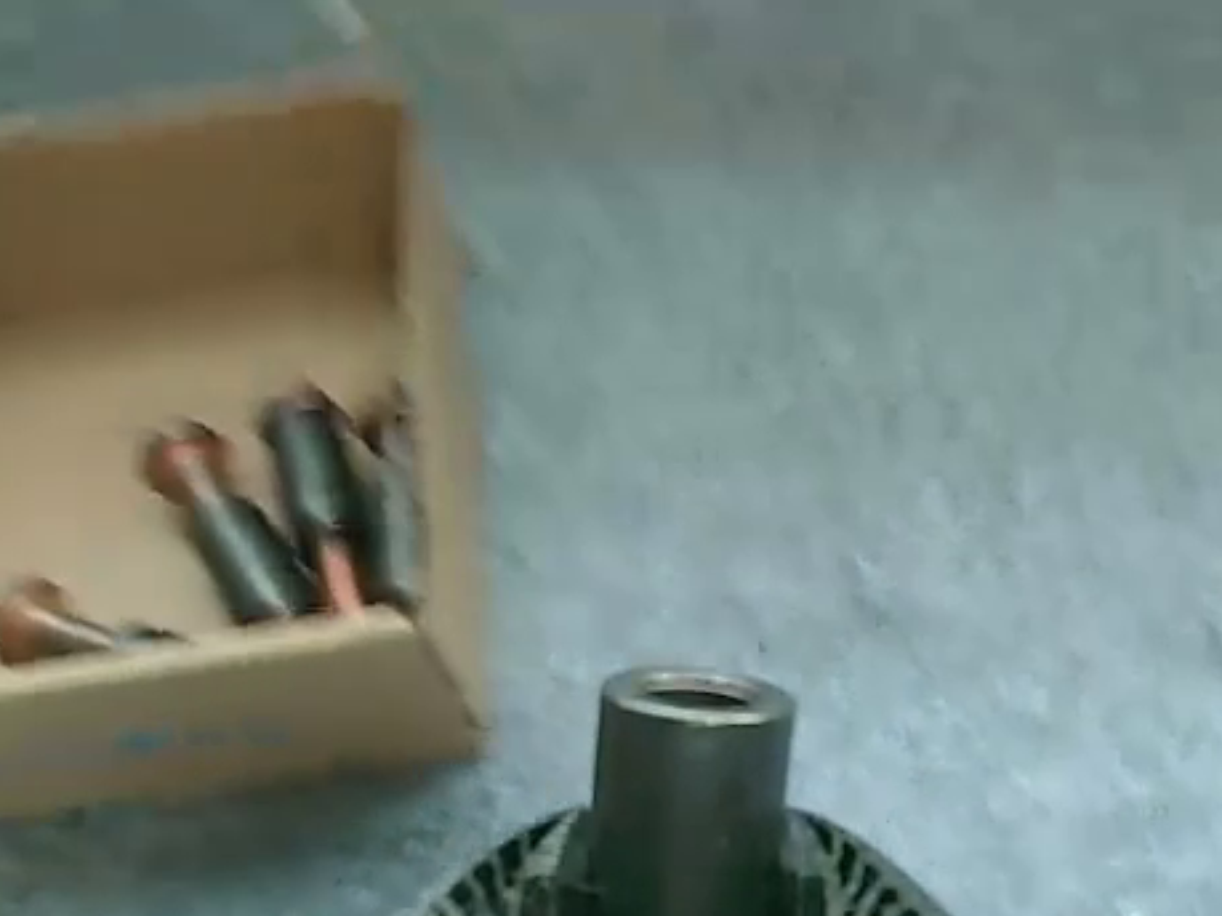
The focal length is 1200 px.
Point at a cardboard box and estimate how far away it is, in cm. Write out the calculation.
Pixel: (91, 278)
Endpoints: (113, 109), (189, 792)
Span in the image = √((189 - 113)² + (792 - 109)²) = 687 px
Actual span ≈ 15.4 cm
Depth = focal length × actual span / span in the image = 1200 × 15.4 / 687 = 26.9 cm
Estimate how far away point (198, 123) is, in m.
0.275
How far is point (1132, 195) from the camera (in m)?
0.316
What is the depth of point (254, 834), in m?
0.249
